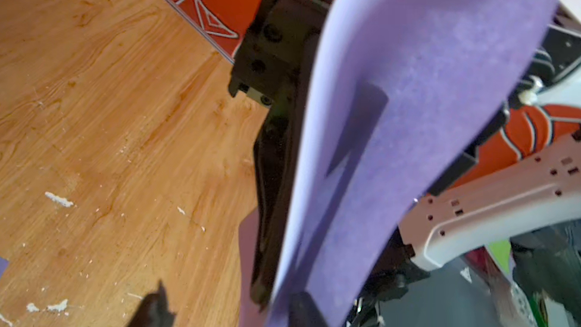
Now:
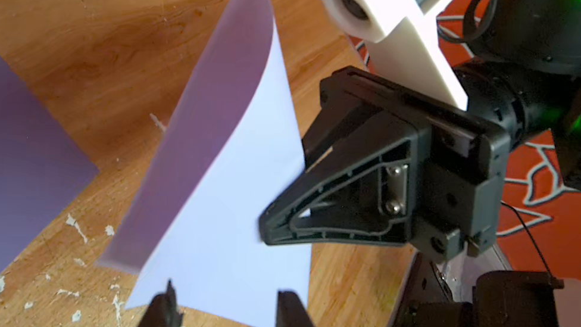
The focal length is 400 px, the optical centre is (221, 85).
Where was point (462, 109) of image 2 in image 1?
moved
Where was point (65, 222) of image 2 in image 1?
out of view
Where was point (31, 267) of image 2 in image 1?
out of view
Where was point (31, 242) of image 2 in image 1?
out of view
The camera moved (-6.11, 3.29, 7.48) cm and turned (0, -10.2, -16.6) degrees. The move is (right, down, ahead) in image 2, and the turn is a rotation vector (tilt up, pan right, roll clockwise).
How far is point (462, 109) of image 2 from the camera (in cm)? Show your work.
Match in image 1: it moved, so can't triangulate
Depth by eye ≈ 20.0 cm
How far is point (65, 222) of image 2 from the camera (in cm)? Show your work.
Match in image 1: out of view, so can't triangulate
Depth by eye ≈ 26.7 cm
